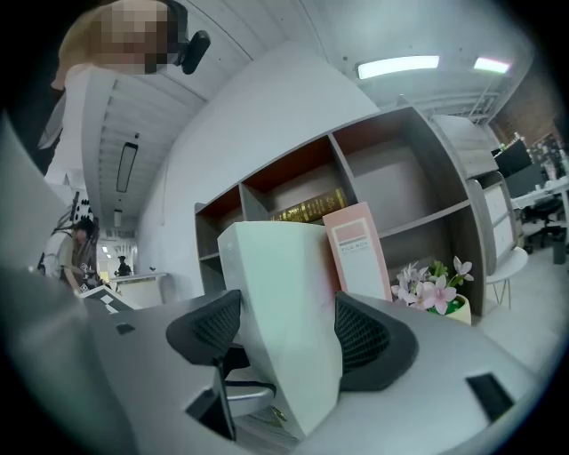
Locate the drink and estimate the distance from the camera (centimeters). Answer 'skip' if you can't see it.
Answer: skip
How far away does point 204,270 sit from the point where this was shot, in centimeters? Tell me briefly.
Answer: It's roughly 51.2 cm from the lens.
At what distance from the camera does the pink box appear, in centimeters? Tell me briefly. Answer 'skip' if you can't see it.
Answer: Its depth is about 14.7 cm.
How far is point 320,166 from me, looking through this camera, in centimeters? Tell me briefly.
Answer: 43.3 cm.
